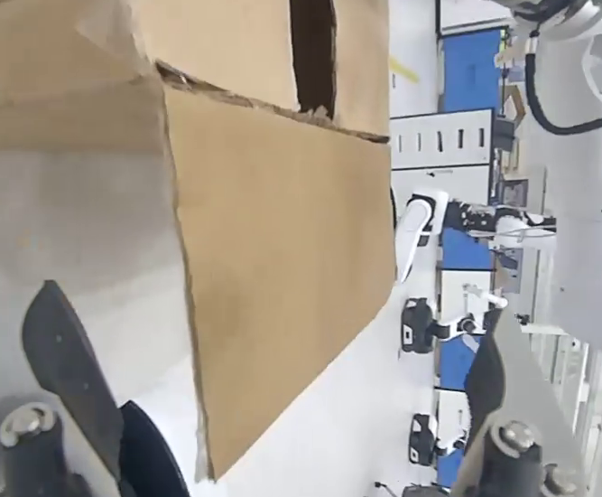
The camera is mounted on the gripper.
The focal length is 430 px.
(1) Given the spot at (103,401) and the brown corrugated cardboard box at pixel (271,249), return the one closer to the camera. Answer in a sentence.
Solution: Measured from the camera, the closer of the spot at (103,401) and the brown corrugated cardboard box at pixel (271,249) is the spot at (103,401).
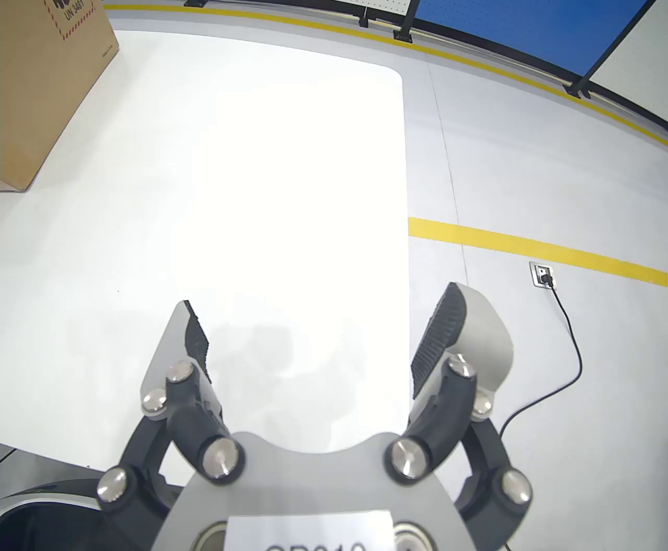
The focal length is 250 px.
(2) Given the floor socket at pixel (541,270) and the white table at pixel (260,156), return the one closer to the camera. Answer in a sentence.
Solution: Measured from the camera, the closer of the floor socket at pixel (541,270) and the white table at pixel (260,156) is the white table.
